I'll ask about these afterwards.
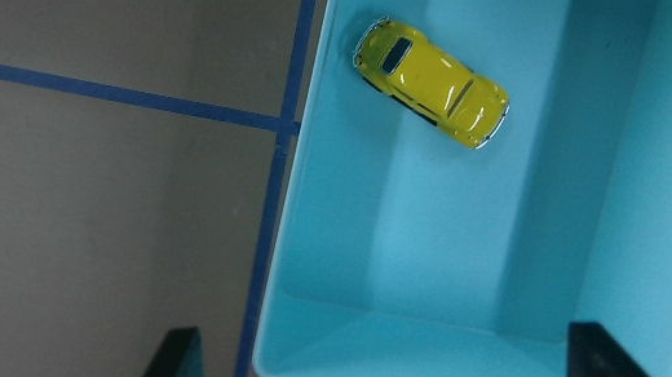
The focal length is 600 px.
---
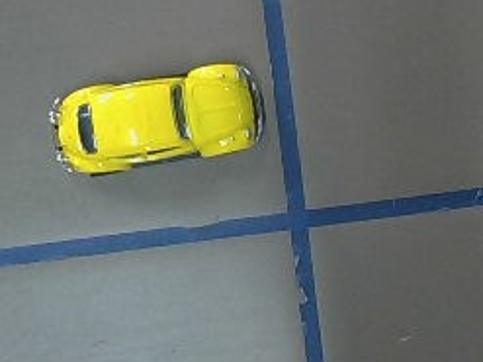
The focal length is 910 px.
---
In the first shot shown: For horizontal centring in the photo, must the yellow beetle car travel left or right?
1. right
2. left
2
